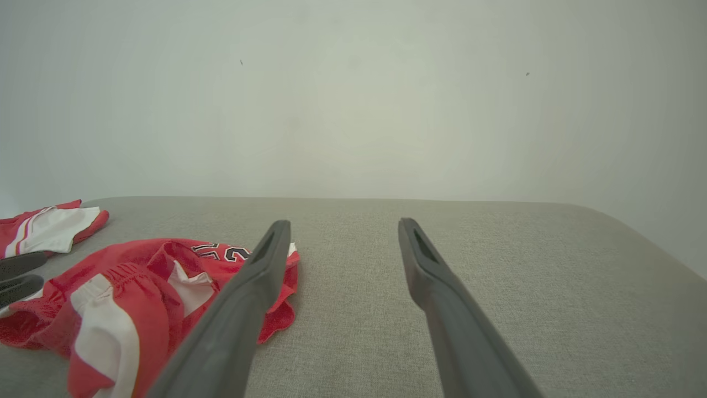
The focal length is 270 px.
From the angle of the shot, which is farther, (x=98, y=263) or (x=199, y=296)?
(x=98, y=263)

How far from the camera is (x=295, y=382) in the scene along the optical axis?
7.77 inches

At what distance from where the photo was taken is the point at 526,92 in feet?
1.64

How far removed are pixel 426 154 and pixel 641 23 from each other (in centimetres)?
41.5

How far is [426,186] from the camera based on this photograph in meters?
0.61

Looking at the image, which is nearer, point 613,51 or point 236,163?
point 613,51

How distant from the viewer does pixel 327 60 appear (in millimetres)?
529

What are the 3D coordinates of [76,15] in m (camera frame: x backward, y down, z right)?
(-0.559, -0.458, -0.625)

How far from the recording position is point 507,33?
0.47 metres

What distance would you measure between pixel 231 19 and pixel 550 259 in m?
0.68

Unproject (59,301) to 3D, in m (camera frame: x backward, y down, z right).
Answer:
(-0.223, 0.072, -0.259)

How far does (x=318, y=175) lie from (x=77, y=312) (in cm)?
50.5

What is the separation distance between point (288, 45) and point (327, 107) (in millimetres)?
137

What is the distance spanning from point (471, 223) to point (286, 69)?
18.34 inches

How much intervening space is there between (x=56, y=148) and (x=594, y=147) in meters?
1.32

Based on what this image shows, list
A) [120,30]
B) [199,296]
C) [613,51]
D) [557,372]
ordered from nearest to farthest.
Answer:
[557,372] < [199,296] < [613,51] < [120,30]

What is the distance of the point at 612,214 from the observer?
56.4cm

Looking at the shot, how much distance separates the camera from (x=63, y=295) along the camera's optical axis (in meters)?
0.23

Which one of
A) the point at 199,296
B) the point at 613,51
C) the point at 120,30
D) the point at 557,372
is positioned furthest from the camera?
the point at 120,30

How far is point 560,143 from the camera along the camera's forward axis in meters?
0.53

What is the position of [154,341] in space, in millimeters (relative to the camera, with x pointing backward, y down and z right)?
(-175, 81, -133)

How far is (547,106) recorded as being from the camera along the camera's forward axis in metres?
0.50

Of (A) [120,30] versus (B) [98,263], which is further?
(A) [120,30]
